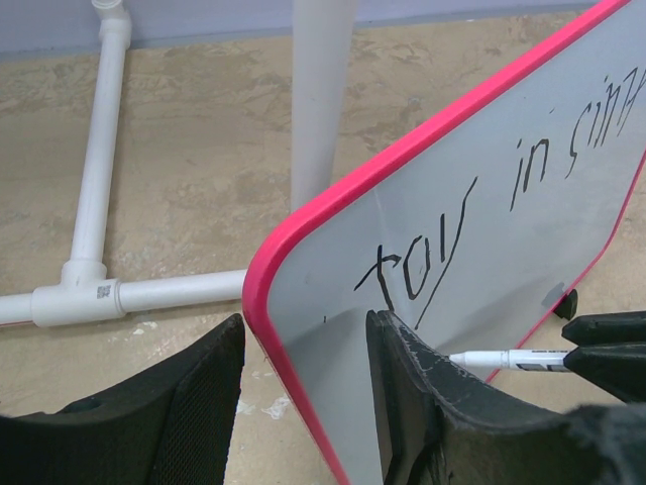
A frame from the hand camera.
point (626,356) range from camera	165 mm
depth to point (331,79)	193 mm
camera-to-point (477,217) distance	190 mm
